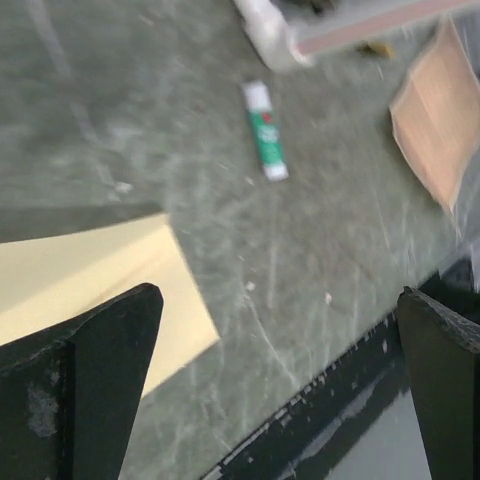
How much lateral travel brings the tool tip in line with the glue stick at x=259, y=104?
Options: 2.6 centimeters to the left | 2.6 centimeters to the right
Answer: 2.6 centimeters to the left
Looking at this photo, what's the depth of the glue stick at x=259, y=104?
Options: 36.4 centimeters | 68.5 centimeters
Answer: 36.4 centimeters
